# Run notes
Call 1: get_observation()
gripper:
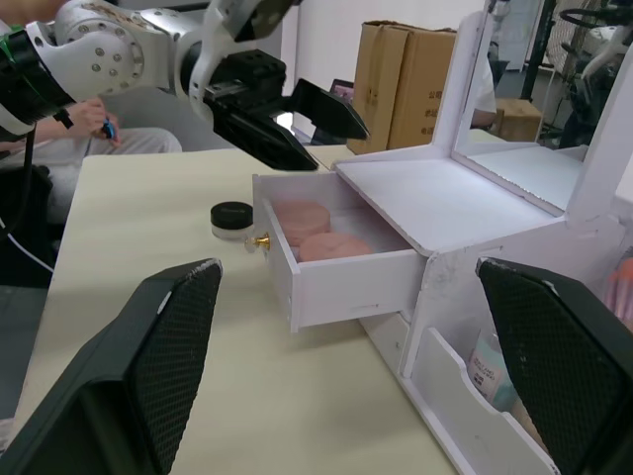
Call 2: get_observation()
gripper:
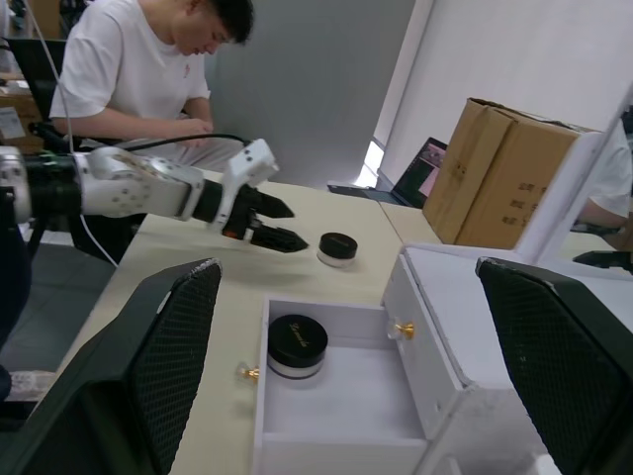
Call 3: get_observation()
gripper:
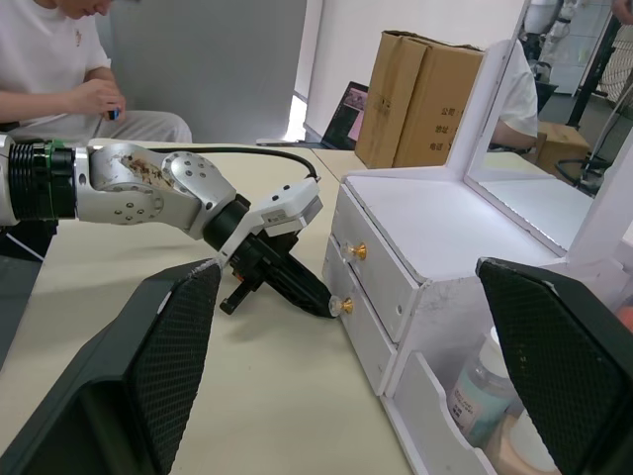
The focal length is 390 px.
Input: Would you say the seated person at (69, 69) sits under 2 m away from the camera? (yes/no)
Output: yes
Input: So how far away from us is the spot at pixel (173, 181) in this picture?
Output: Looks like 0.33 m.
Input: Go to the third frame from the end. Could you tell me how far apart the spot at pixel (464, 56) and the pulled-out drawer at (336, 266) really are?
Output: About 0.25 m apart.
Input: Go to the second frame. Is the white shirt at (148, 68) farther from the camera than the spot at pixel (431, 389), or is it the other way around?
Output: Probably the white shirt at (148, 68).
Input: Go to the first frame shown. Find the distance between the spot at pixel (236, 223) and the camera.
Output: About 0.45 m.
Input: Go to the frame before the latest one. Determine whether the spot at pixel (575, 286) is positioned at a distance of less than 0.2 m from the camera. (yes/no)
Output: yes
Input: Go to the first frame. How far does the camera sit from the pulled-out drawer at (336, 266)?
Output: 0.24 m.
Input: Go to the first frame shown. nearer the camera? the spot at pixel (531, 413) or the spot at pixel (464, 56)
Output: The spot at pixel (531, 413) sits closer.
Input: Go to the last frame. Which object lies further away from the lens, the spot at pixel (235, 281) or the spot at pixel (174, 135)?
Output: The more distant is the spot at pixel (174, 135).
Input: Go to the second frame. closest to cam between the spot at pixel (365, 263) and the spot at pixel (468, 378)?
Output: The spot at pixel (468, 378) is the nearer one.
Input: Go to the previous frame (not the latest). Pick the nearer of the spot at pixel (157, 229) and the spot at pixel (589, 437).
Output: It's the spot at pixel (589, 437).
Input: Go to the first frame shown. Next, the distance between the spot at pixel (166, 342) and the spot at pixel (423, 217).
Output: About 0.23 m.
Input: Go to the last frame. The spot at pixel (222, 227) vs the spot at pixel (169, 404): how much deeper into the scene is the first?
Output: 0.27 m, approximately.
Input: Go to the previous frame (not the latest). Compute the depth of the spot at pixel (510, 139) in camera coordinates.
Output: The depth is 0.57 m.
